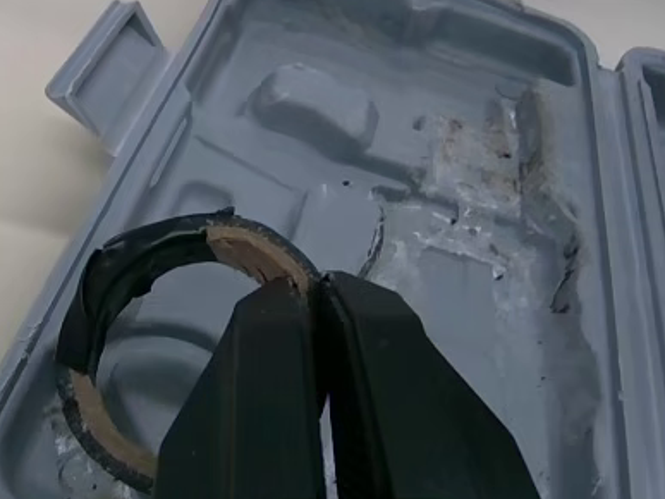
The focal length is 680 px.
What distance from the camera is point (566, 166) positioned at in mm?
198

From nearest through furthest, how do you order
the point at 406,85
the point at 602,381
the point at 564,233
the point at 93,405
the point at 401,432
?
the point at 401,432 → the point at 93,405 → the point at 602,381 → the point at 564,233 → the point at 406,85

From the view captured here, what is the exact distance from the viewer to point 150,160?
6.41 inches

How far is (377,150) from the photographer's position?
0.194 m

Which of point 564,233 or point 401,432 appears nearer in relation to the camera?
point 401,432

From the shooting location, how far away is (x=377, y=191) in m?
0.192

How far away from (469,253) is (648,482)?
69 millimetres

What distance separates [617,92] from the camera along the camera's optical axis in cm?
22.4

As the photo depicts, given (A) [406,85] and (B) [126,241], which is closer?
(B) [126,241]

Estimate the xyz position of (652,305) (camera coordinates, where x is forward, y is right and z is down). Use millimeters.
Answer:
(174, 78, 14)

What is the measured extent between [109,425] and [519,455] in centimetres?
6.2

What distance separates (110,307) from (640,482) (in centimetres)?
10.9

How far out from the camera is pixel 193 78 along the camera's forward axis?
7.38 inches

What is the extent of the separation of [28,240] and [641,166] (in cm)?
17.0

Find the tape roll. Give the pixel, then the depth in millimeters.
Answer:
(93, 315), 103 millimeters

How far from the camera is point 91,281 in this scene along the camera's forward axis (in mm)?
102

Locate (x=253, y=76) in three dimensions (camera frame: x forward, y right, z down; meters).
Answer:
(0.211, -0.025, -0.054)

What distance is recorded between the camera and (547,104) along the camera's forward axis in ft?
0.697
